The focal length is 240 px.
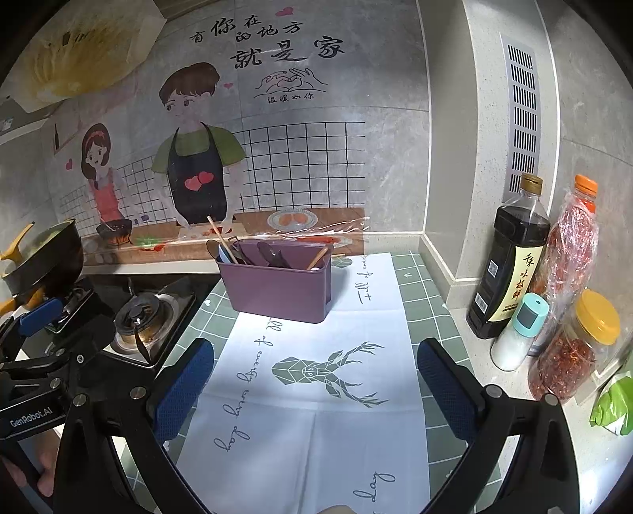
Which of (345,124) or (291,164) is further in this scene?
(291,164)

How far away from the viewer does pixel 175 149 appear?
46.9cm

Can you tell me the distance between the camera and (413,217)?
1.744ft

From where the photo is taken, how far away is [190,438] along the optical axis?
0.225 metres

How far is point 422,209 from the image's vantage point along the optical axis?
0.519 meters

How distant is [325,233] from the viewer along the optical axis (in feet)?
1.850

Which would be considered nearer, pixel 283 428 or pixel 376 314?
pixel 283 428

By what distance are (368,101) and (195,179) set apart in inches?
16.99

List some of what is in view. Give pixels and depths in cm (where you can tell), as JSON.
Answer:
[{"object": "dark sauce bottle", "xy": [510, 273], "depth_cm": 25.8}, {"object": "pale wooden chopstick", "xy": [222, 239]}, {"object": "short wooden handle", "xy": [315, 261], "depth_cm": 38.4}]

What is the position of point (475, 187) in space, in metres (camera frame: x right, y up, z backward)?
(0.242, 0.123, -0.296)

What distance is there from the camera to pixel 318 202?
0.533m

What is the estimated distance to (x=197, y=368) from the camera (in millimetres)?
86

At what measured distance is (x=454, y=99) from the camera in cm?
28.8

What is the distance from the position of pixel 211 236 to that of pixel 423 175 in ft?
1.774

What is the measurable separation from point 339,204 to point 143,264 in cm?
62.3

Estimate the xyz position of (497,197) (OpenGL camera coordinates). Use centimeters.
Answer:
(29.0, 11.4, -29.5)

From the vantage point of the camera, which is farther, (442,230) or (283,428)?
(442,230)

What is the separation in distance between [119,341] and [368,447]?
47.7 cm
